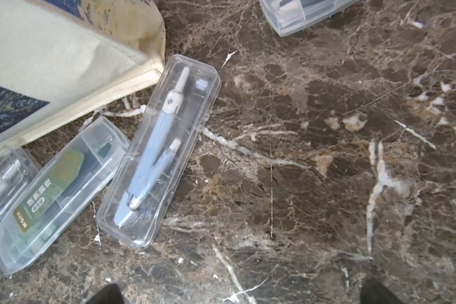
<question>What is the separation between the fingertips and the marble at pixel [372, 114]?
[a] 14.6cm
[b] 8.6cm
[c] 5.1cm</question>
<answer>a</answer>
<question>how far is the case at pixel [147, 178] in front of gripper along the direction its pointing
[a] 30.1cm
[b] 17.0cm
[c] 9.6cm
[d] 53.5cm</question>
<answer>c</answer>
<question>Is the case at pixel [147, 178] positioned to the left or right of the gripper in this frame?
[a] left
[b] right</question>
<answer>a</answer>
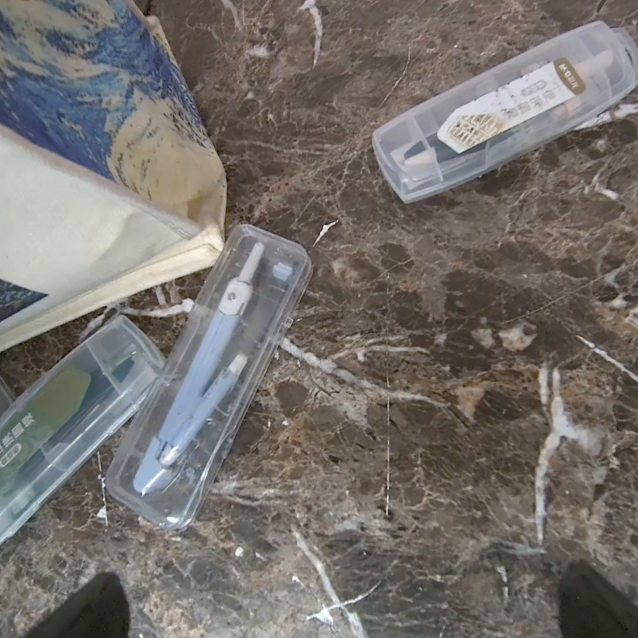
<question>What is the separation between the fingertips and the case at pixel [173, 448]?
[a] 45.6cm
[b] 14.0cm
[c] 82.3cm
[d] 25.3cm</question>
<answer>b</answer>
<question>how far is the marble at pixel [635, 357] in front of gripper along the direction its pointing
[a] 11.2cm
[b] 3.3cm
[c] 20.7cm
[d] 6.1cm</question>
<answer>a</answer>
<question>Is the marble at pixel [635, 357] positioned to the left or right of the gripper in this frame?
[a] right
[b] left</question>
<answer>a</answer>
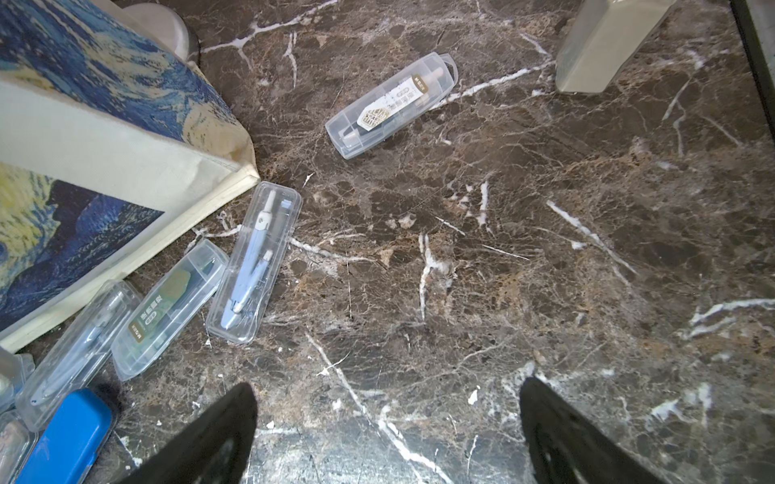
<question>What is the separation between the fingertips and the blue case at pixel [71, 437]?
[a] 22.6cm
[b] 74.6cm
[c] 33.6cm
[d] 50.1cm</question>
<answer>c</answer>
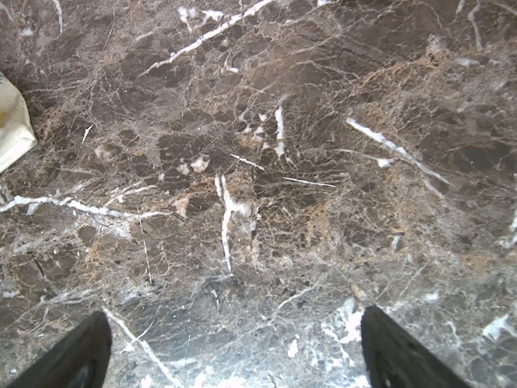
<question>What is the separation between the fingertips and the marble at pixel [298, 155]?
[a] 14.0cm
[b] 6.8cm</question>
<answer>a</answer>
